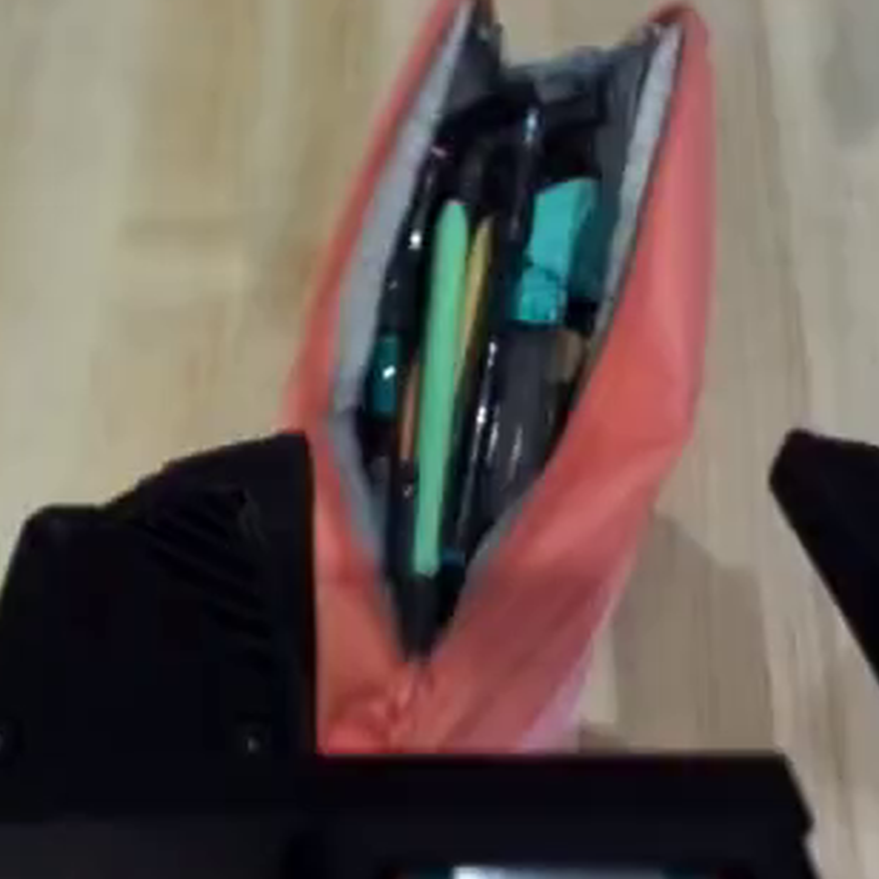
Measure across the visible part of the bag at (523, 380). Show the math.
Actual span: about 9.5 cm
Edges: (301, 353), (694, 402)
Span in pixels = sqrt((694 - 301)^2 + (402 - 353)^2) = 396 px
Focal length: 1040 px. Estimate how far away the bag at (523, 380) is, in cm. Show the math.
Depth = focal length * actual span / span in pixels = 1040 * 9.5 / 396 = 24.9 cm
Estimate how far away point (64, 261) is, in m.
0.36
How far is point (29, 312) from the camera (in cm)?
34.9
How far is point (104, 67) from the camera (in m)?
0.38
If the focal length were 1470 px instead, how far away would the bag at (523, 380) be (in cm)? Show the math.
Depth = focal length * actual span / span in pixels = 1470 * 9.5 / 396 = 35.3 cm
